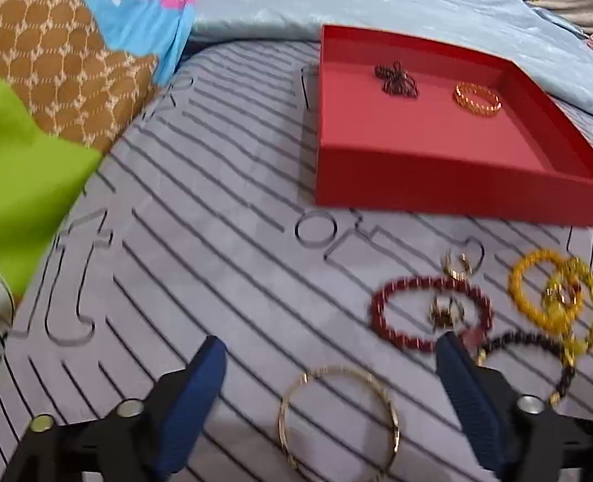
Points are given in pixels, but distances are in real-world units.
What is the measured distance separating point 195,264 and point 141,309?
4.0 centimetres

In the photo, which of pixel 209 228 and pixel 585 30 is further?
pixel 585 30

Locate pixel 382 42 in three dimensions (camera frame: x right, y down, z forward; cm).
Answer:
(9.0, -22.1, 32.5)

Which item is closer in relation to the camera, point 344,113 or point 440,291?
point 440,291

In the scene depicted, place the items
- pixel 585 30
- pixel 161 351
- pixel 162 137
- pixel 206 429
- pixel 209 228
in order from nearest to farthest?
pixel 206 429 → pixel 161 351 → pixel 209 228 → pixel 162 137 → pixel 585 30

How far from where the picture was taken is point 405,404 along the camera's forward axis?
0.468 ft

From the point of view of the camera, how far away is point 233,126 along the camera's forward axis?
26.7cm

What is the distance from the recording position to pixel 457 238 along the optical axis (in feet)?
0.67

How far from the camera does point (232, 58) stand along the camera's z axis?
358 millimetres

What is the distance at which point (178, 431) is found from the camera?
0.07m

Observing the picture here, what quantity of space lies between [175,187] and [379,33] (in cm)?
27.2

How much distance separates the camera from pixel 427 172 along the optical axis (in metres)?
0.18

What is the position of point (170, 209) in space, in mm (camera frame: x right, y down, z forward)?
(-82, -20, 211)

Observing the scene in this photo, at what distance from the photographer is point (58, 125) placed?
25.0cm

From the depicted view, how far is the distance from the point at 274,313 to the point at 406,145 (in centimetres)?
17.2

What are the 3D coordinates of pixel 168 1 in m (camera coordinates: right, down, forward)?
(-0.197, -0.349, 0.388)

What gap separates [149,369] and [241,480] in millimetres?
68

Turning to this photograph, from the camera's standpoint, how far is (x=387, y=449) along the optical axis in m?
0.13

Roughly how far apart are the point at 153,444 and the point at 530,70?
0.54 m

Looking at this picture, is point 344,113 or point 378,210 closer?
point 378,210

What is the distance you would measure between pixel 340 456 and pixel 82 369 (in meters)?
0.14

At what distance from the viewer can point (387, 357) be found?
158 mm

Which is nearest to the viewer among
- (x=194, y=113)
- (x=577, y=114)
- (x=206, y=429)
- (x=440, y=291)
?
(x=206, y=429)
